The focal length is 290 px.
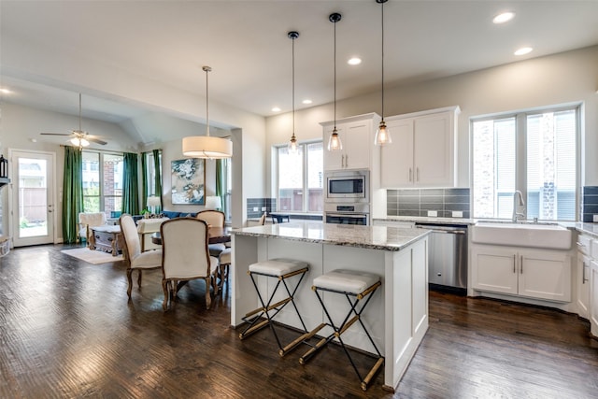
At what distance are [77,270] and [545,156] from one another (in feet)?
23.6

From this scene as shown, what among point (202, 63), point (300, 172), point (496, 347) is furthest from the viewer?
point (300, 172)

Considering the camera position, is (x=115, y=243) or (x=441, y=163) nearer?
(x=441, y=163)

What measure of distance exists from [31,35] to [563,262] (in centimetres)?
603

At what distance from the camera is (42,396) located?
5.92 feet

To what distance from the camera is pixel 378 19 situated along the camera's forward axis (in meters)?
2.77

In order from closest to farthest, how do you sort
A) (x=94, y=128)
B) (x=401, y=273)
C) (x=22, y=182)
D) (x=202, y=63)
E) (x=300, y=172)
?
(x=401, y=273) → (x=202, y=63) → (x=300, y=172) → (x=22, y=182) → (x=94, y=128)

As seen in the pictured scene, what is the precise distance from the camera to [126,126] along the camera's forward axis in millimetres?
9008

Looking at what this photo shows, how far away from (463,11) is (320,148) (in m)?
3.17

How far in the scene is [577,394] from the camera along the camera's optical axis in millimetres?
1808

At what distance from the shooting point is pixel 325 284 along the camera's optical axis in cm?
205

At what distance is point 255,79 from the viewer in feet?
13.8

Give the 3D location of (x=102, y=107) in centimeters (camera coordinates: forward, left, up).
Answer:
(728, 492, 229)

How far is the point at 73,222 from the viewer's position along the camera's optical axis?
7.91 meters

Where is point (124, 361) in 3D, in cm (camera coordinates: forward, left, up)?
(219, 131, -122)

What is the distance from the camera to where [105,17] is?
2.73 metres

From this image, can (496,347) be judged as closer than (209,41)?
Yes

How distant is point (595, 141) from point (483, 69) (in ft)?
4.94

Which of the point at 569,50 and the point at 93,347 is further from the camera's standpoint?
the point at 569,50

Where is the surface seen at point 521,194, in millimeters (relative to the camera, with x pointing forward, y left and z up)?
(3752, -2874, 60)

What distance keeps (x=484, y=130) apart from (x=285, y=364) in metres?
3.91

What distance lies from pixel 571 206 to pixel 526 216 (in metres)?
0.44

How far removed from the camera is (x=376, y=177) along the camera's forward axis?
4.30 meters
